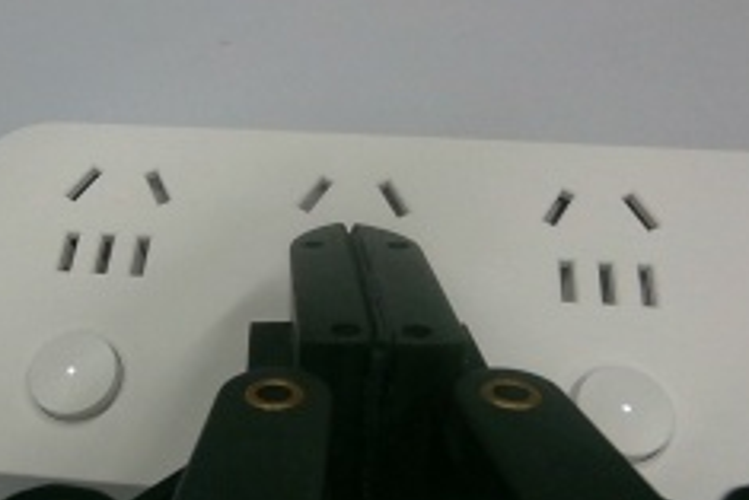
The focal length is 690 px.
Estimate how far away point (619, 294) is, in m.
0.110
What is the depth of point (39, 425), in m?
0.106
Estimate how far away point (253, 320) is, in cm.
11.2
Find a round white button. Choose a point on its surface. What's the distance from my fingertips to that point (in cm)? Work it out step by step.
Where the fingertips would meet: at (362, 361), depth ~ 11.2 cm
Round white button: at (74, 374), depth ~ 10.8 cm
Ahead = object depth - fingertip depth = 10.8 - 11.2 = -0.4 cm
Right of the fingertips ~ -4.5 cm
Down from the fingertips ~ 0.2 cm
Total distance = sqrt(ahead**2 + right**2 + down**2) = sqrt((-0.4)**2 + (-4.5)**2 + 0.2**2) = 4.5 cm
